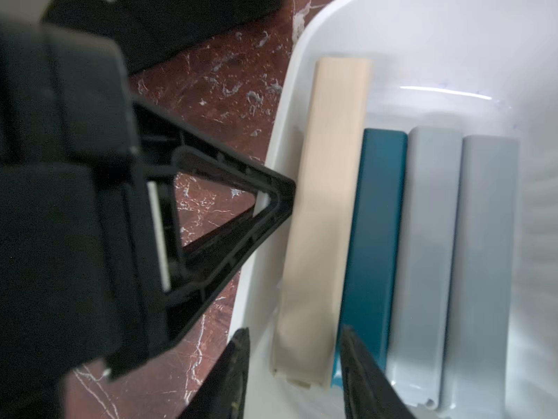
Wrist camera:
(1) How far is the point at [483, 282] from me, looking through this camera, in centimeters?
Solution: Approximately 11.3 centimeters.
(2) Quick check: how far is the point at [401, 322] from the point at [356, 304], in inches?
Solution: The distance is about 0.9 inches.
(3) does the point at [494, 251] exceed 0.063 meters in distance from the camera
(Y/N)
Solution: Y
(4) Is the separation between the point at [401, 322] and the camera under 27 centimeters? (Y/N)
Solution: Y
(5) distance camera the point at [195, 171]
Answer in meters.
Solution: Maybe 0.097 meters.
